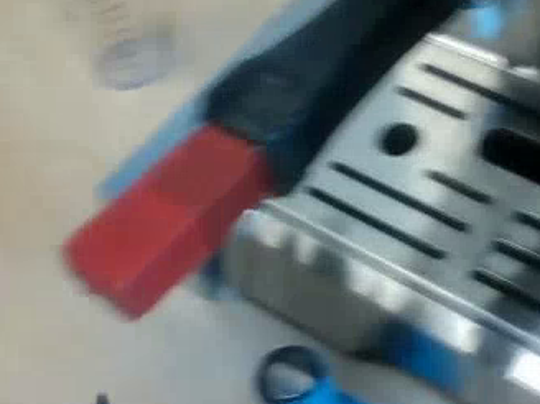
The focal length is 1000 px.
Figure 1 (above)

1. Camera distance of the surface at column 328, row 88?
about 245mm
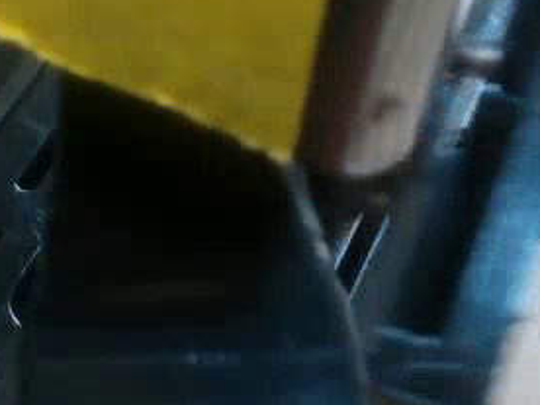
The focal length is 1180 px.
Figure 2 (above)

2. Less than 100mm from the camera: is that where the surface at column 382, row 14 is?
yes
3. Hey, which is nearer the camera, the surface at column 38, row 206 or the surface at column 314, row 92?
the surface at column 314, row 92
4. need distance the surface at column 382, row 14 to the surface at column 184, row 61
about 13mm
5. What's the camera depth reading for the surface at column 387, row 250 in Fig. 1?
about 383mm
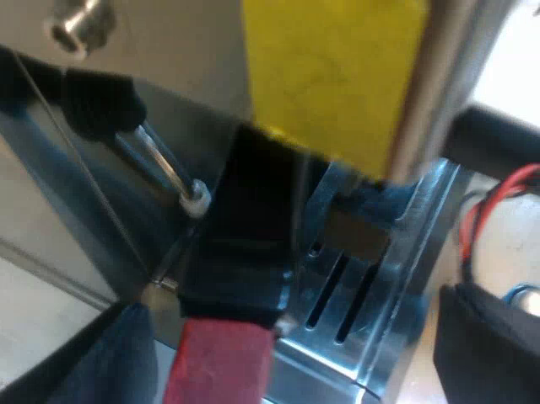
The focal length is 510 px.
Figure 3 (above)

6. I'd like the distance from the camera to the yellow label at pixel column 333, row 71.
about 74mm
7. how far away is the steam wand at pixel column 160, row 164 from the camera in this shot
about 221mm
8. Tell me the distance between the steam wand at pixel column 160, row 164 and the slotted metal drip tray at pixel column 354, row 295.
about 113mm
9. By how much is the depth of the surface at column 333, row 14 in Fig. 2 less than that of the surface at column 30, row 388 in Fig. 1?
375mm
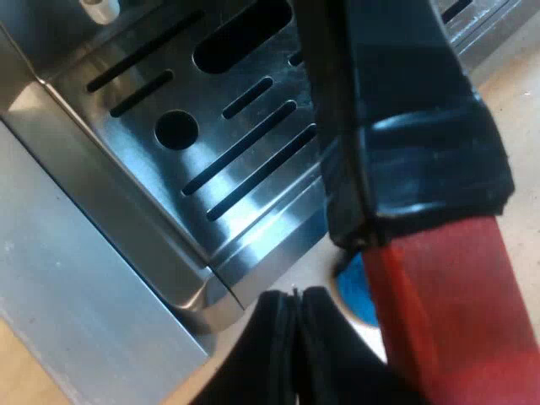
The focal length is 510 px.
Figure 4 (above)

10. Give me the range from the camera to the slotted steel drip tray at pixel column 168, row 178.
about 220mm
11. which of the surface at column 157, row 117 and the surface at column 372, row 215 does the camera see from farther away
the surface at column 157, row 117
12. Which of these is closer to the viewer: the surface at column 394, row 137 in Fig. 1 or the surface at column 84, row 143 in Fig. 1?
the surface at column 394, row 137 in Fig. 1
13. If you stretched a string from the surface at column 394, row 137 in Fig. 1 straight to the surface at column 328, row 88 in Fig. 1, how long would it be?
about 181mm
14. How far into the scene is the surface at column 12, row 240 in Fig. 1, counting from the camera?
about 505mm
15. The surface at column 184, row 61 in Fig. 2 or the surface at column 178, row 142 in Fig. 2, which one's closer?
the surface at column 184, row 61 in Fig. 2
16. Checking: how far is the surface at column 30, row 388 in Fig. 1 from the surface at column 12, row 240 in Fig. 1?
about 89mm
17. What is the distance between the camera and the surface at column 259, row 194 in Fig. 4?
about 223mm
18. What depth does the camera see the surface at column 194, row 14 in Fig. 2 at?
about 73mm
